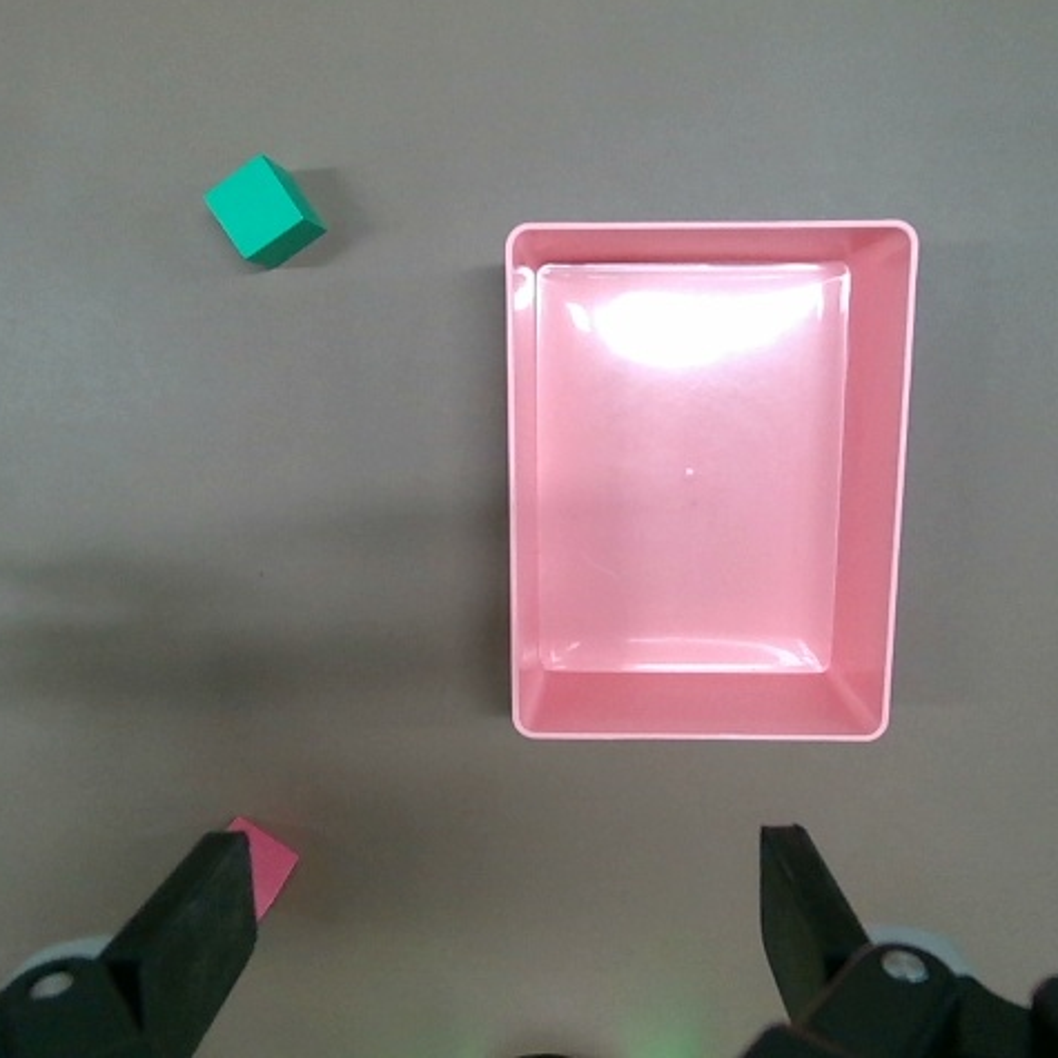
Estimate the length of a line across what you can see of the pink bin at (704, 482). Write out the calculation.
Real span ≈ 32.8 cm
Opposite edges: (711, 223), (711, 738)
Span in the image = 738 - 223 = 515 px
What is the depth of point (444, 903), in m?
0.709
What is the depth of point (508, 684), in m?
0.672
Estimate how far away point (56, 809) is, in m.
0.709
